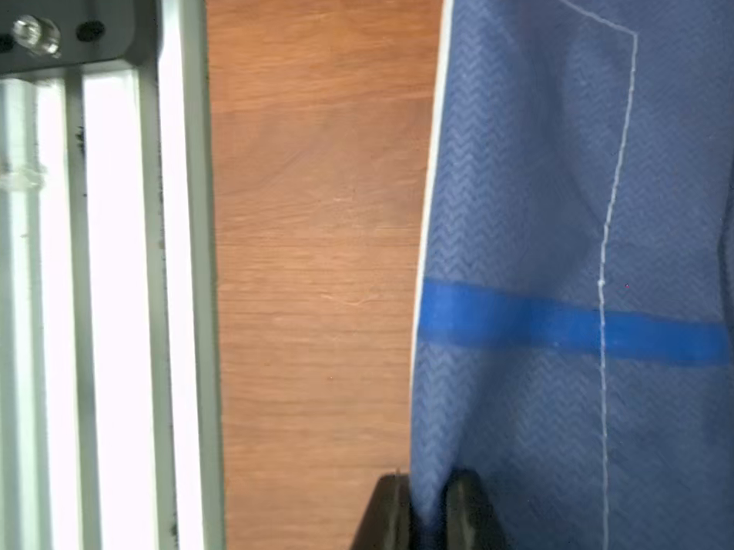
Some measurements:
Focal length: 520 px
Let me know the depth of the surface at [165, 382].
About 19.1 cm.

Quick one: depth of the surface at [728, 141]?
Its depth is about 11.8 cm.

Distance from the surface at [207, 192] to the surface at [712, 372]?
Around 15.6 cm, point to point.

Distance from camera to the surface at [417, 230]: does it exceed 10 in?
no

